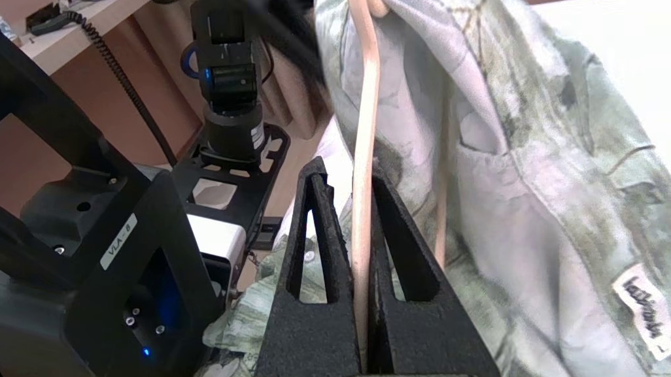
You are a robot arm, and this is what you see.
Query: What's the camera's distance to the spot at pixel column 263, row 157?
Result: 664 millimetres
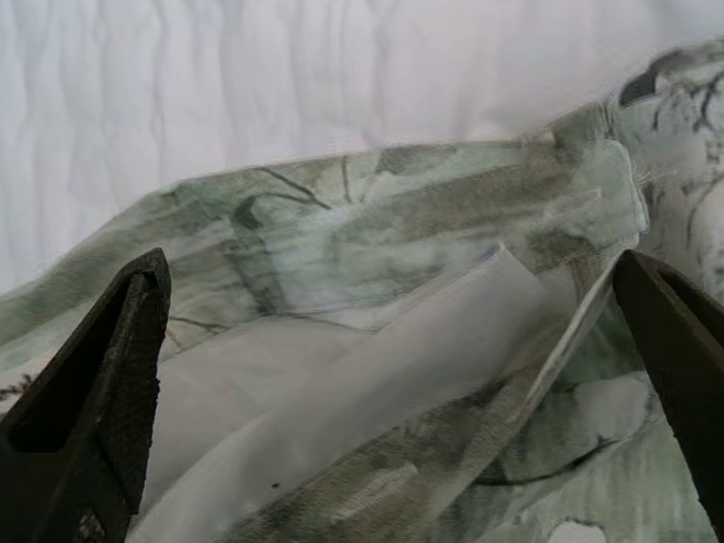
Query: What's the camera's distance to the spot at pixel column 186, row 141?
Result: 372 millimetres
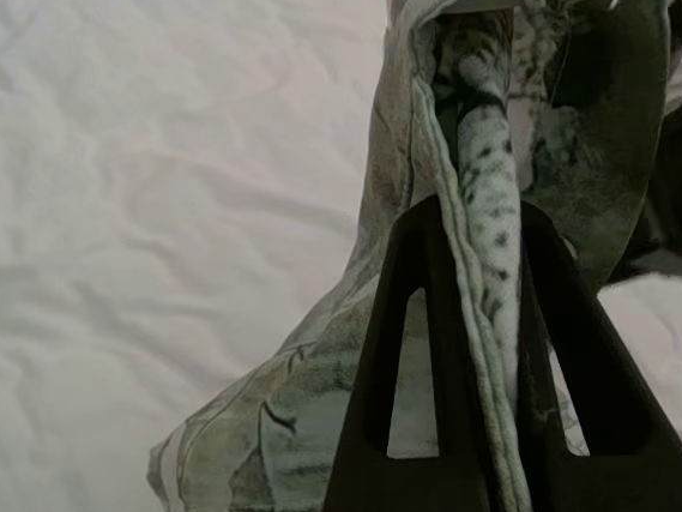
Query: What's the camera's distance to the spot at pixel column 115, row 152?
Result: 625 millimetres
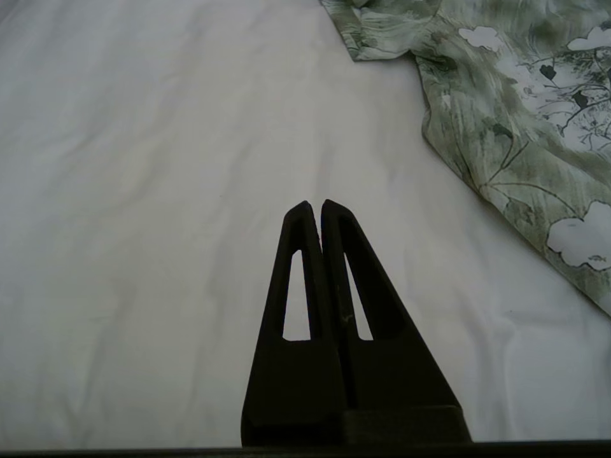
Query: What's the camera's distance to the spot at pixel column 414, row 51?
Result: 359 millimetres
